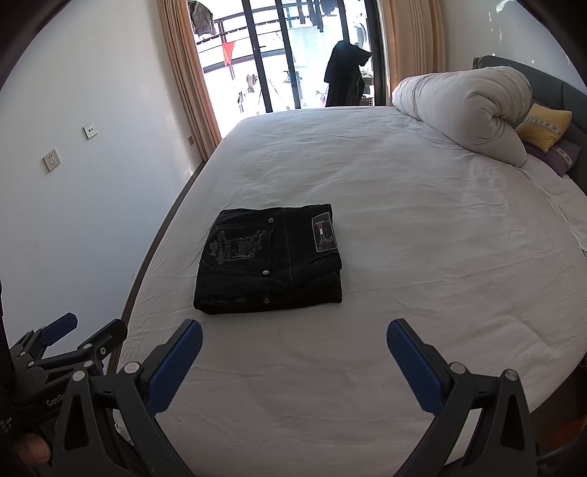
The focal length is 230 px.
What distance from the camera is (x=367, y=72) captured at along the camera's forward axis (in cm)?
213.9

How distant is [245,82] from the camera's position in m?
2.370

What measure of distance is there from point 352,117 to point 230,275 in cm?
122.9

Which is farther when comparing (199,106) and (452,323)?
(199,106)

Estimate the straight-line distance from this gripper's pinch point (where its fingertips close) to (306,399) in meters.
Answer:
0.199

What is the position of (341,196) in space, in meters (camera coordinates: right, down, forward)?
(0.114, -0.146, 0.550)

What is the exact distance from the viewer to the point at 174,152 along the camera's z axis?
7.210 feet

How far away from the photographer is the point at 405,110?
1.151 meters

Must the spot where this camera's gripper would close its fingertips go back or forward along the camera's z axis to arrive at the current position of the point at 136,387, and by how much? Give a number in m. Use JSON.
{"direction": "back", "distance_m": 0.075}

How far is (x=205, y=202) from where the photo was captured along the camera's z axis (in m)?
0.605

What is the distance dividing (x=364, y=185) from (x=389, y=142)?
16.62 inches

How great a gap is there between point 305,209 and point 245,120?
1.245 meters

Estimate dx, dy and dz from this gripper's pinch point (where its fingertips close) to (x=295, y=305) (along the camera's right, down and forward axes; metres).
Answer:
(-0.002, 0.041, 0.218)

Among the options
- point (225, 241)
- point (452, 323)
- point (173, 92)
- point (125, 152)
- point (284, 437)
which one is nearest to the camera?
point (284, 437)

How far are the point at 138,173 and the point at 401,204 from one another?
2114 mm

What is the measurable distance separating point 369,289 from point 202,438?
351 millimetres

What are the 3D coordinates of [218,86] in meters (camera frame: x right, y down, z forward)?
(-1.078, -2.327, 2.351)

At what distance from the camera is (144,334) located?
33.9 centimetres

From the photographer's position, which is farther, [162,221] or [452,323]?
[162,221]

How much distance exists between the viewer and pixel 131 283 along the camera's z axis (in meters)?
1.524

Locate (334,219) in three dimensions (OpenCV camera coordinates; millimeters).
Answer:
(84, -78, 490)

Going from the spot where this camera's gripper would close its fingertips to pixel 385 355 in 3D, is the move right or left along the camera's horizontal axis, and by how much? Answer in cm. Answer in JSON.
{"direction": "right", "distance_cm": 12.5}

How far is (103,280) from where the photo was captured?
3.955 ft

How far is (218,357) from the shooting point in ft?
1.006

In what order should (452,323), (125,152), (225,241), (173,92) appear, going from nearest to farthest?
(452,323) → (225,241) → (125,152) → (173,92)

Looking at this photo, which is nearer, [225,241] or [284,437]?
[284,437]

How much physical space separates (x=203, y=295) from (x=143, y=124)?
87.26 inches
